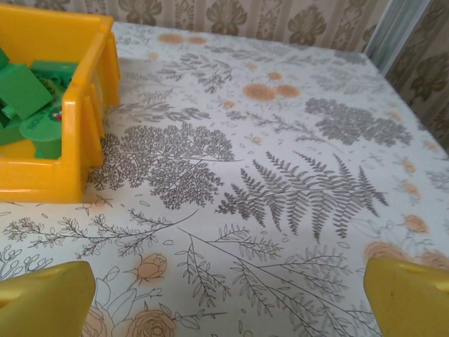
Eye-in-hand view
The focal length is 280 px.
[request] whats the distance to the orange-yellow bin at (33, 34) from the gripper fingers
[inches]
[reply] approx. 11.4 inches
